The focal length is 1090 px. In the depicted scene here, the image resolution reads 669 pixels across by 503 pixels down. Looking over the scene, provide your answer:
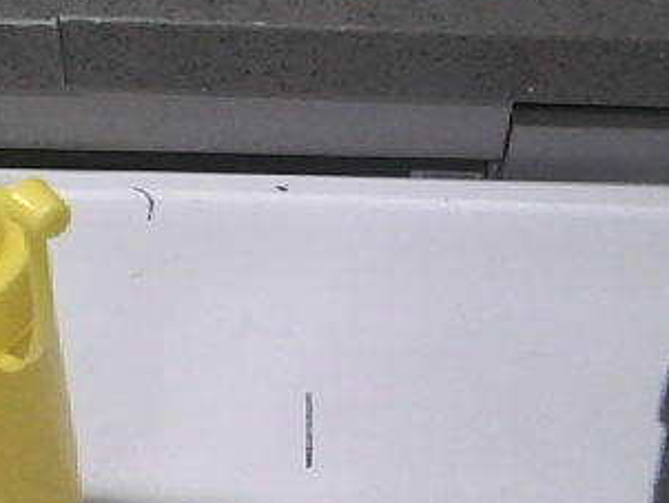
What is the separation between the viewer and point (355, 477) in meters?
0.436

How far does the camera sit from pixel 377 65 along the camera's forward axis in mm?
518

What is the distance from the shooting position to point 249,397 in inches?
18.17

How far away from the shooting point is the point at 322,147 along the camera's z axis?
1.873 ft

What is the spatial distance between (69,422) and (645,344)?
273mm

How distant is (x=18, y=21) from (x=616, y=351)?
0.310 metres

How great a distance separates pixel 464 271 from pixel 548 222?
0.059m

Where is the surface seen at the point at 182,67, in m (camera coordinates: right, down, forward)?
(-0.073, -0.088, 0.516)

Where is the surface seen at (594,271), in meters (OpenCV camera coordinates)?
(0.124, 0.009, 0.532)

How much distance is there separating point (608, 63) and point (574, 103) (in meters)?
0.026

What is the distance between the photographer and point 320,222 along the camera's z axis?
0.546 metres

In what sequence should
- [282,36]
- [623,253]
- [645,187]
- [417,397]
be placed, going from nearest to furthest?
[417,397] → [282,36] → [623,253] → [645,187]

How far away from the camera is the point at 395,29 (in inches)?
19.98

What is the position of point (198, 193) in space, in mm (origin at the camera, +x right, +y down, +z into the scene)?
(-70, -30, 557)

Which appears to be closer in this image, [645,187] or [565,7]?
[565,7]

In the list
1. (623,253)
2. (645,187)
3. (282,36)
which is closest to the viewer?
(282,36)

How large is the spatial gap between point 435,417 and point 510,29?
0.603 feet

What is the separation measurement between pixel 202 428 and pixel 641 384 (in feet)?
0.618

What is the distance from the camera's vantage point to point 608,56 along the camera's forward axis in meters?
0.517

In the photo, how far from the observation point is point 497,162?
22.95 inches

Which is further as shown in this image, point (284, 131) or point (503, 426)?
point (284, 131)

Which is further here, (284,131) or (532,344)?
(284,131)

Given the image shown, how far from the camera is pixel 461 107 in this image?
1.828ft
